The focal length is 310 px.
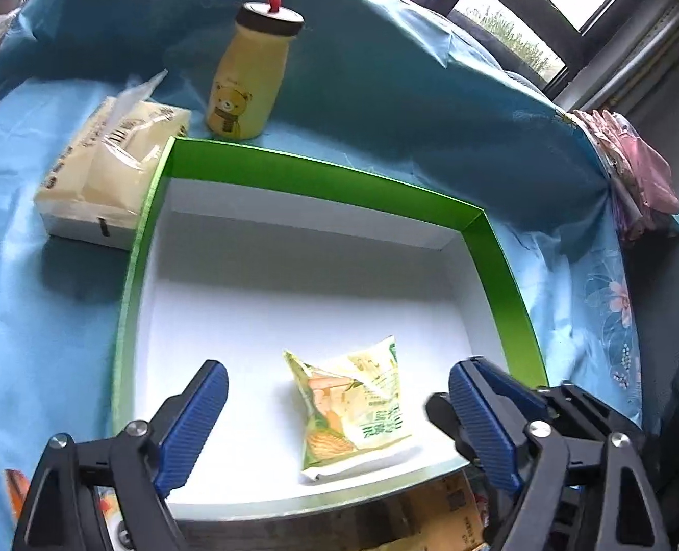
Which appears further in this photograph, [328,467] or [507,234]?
[507,234]

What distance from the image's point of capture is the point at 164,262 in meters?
0.191

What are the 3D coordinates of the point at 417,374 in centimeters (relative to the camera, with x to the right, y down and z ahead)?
(6.1, 7.8, 23.4)

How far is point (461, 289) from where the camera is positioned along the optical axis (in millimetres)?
291

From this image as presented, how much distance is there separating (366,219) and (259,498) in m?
0.224

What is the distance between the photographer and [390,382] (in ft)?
0.638

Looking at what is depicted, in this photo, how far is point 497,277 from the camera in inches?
9.90

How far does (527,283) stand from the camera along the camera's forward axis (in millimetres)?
366

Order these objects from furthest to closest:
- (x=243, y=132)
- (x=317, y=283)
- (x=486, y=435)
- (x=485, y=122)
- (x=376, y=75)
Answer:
(x=485, y=122), (x=376, y=75), (x=243, y=132), (x=317, y=283), (x=486, y=435)

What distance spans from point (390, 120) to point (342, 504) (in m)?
0.411

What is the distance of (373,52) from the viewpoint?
1.065 feet

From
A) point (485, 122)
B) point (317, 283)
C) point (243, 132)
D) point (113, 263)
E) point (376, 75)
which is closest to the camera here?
point (113, 263)

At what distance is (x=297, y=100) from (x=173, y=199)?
0.736 feet

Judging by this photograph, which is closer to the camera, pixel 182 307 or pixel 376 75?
pixel 182 307

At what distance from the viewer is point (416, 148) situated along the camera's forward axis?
0.396 m

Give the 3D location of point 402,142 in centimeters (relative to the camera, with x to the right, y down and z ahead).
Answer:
(8.5, -18.0, 39.1)

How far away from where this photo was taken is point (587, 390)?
0.346 m

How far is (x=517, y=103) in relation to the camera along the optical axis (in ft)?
1.269

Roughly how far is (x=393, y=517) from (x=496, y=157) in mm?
481

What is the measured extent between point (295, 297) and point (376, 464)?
13.1 cm

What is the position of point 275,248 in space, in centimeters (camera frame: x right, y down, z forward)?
(-5.0, -2.1, 23.9)

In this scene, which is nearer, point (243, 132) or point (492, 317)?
point (492, 317)

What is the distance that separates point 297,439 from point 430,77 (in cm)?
43.4
